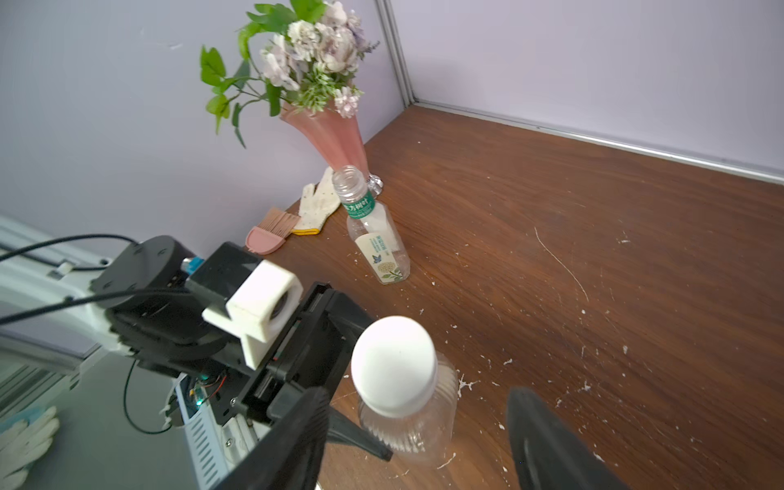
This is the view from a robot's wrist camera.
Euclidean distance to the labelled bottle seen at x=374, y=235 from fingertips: 304 mm
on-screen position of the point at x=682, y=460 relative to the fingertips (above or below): below
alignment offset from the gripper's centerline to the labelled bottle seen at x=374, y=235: left 47 mm / down 72 mm
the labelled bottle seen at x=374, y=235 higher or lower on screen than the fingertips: higher
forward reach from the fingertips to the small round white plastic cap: 26 mm
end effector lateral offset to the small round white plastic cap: left 6 mm
